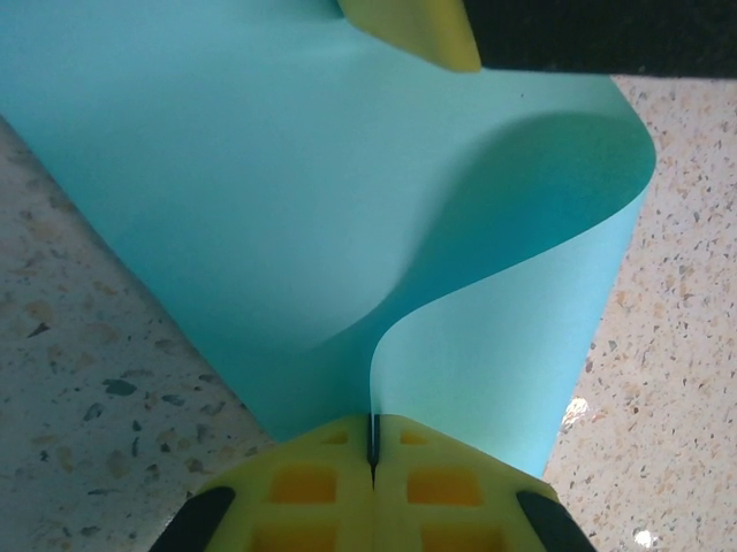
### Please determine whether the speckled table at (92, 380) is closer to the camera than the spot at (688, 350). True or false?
true

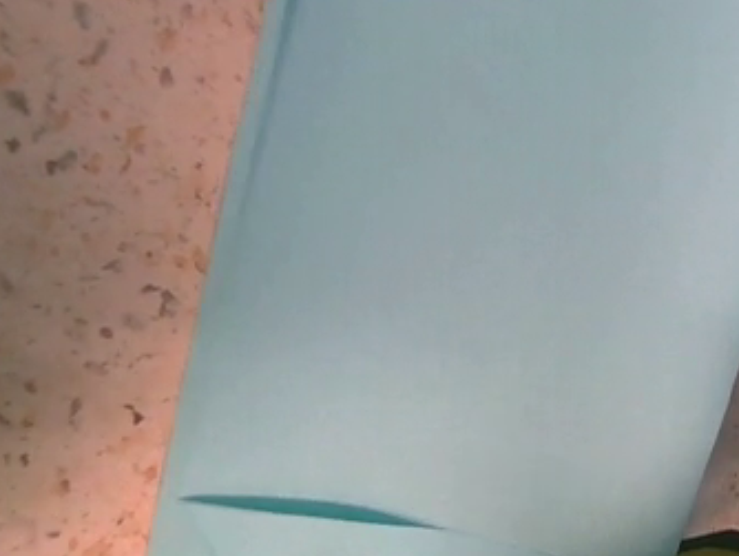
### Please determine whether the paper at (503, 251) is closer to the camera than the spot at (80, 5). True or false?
false

